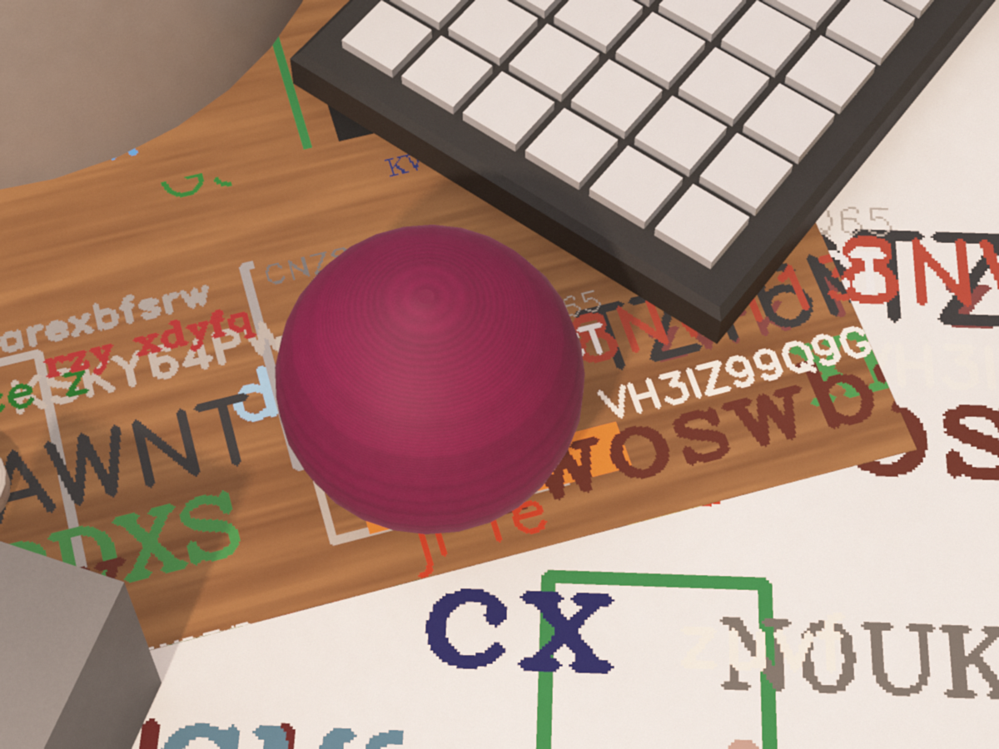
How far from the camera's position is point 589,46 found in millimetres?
515

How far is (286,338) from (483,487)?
0.053 metres

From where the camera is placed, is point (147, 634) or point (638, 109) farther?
point (638, 109)

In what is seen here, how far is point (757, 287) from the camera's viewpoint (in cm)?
48.8

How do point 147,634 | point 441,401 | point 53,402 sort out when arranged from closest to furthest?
point 441,401, point 147,634, point 53,402

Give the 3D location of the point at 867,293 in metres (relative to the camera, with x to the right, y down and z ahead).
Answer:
(0.089, -0.020, 0.495)

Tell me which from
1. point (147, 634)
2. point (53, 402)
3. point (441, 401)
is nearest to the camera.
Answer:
point (441, 401)

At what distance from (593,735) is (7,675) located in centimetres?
12.5

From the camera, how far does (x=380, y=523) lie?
0.436m

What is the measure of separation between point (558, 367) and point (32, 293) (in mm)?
144

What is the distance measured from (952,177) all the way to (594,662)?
15.9 centimetres

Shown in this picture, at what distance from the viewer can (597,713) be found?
0.440 meters

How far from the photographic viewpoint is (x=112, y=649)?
1.324 feet

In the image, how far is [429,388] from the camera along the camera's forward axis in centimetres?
41.0

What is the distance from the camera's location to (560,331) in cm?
42.7

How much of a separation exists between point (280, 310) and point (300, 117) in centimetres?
5.8

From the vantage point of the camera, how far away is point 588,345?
487 millimetres

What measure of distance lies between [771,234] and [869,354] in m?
0.037

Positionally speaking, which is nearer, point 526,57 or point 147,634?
point 147,634

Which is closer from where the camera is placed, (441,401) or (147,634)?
(441,401)

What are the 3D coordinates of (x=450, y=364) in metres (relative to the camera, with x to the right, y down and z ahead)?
(-0.010, -0.002, 0.410)

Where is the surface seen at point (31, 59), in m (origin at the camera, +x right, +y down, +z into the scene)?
(-0.108, -0.072, 0.471)

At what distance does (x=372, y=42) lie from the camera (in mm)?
511
